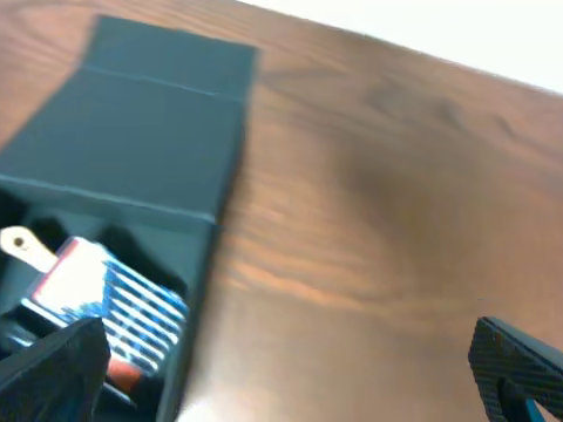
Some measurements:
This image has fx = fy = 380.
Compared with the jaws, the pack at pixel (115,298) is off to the left.
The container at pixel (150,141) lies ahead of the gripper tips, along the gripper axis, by 30.1 cm.
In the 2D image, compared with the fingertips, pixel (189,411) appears lower.
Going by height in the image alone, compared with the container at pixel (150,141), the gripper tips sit lower.
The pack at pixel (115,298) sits 35.1 cm from the camera.
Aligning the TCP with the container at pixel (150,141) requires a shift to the left.
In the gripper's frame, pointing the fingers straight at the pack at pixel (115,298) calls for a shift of 16.0 cm left and 15.0 cm down.
